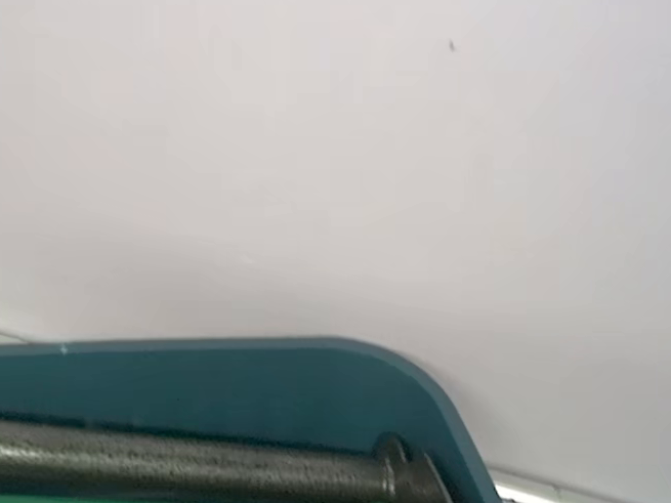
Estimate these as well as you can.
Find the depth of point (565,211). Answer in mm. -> It's roughly 299mm from the lens.
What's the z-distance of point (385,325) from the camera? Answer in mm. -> That's 344mm.
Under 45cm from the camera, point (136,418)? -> yes
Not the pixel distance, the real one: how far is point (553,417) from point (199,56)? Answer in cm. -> Just about 23.0cm.
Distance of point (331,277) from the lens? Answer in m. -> 0.337m, roughly.
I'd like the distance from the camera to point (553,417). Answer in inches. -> It's about 13.8in away.
